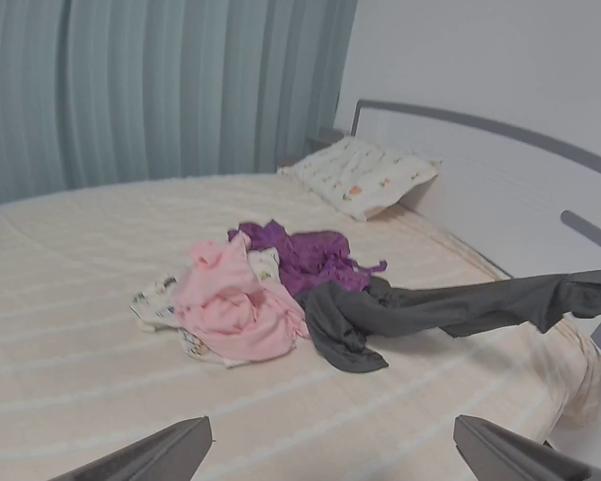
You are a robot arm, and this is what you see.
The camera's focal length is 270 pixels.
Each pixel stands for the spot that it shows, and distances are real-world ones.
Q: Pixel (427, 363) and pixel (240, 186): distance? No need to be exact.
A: 40 inches
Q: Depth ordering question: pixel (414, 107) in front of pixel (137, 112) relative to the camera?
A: yes
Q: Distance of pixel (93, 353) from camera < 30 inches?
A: yes
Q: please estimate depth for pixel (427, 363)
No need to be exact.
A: 15 inches
